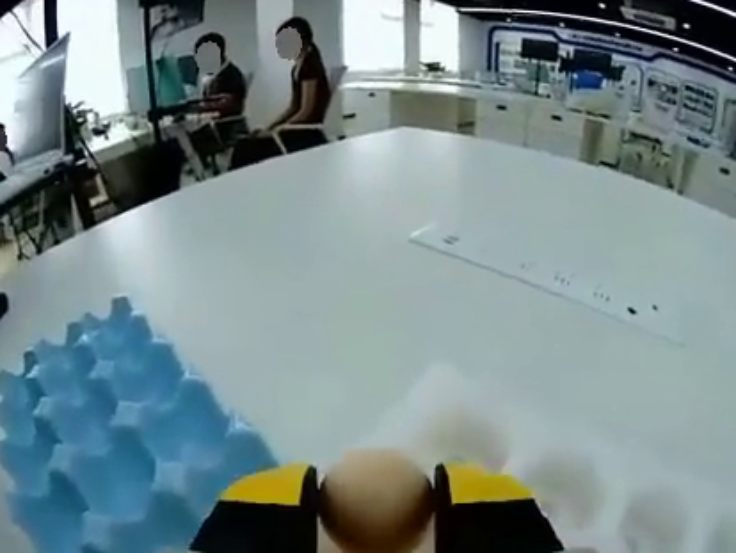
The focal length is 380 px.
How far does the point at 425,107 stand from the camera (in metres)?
3.252

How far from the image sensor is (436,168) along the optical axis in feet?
2.171

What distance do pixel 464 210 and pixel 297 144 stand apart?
1.792 meters

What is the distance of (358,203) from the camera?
512 millimetres

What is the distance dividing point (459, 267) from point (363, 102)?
321.8cm

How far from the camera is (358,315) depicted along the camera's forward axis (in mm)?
301

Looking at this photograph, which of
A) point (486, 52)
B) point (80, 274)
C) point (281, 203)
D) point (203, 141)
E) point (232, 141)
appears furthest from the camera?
point (486, 52)

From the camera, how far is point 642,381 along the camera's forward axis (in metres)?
0.217

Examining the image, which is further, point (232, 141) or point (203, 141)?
point (232, 141)

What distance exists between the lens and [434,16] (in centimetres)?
603.8

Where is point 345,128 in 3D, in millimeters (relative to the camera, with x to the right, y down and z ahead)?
(-220, -1443, 3471)

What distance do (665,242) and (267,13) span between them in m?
4.836

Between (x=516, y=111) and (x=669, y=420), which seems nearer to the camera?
(x=669, y=420)

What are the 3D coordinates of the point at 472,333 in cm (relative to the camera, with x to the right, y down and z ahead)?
(7.9, 4.3, 27.7)

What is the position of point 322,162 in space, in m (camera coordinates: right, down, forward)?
(-0.089, -0.222, 0.708)

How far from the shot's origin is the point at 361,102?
10.407 feet

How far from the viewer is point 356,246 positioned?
0.402m

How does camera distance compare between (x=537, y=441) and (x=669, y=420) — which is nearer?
(x=537, y=441)

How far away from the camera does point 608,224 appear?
1.487 ft

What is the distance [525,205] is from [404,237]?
0.213 metres

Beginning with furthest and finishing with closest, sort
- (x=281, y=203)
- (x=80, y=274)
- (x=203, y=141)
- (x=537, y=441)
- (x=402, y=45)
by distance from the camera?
(x=402, y=45) > (x=203, y=141) > (x=281, y=203) > (x=80, y=274) > (x=537, y=441)

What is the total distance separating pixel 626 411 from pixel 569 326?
0.094 meters

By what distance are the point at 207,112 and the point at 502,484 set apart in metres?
2.397
